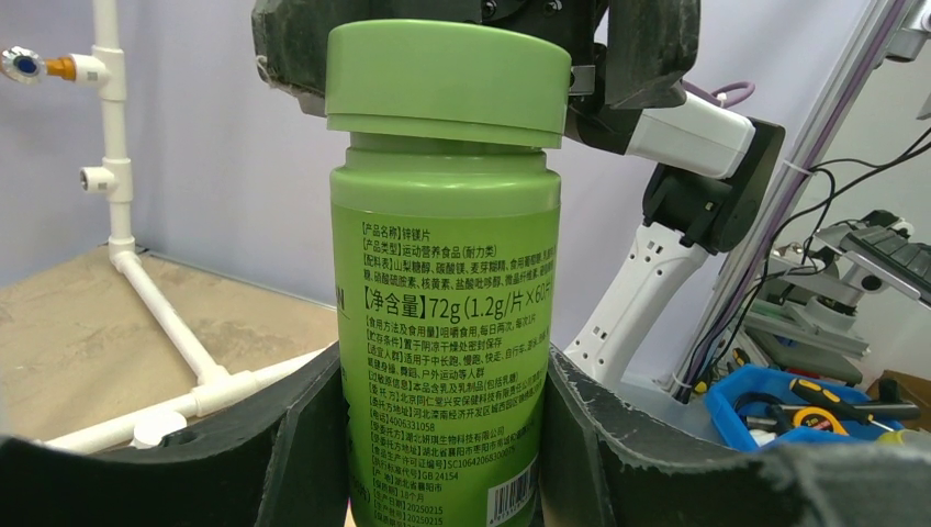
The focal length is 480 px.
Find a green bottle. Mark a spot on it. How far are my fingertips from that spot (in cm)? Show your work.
Where the fingertips would meet: pixel (448, 344), depth ≈ 14.8 cm
Green bottle: pixel (447, 90), depth ≈ 7.7 cm
Ahead = object depth - fingertip depth = 7.7 - 14.8 = -7.1 cm
Right of the fingertips ≈ 0.3 cm
Down from the fingertips ≈ -5.3 cm
Total distance = √(ahead² + right² + down²) = √((-7.1)² + 0.3² + (-5.3)²) = 8.9 cm
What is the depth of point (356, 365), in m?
0.10
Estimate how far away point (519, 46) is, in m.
0.08
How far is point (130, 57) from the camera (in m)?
0.73
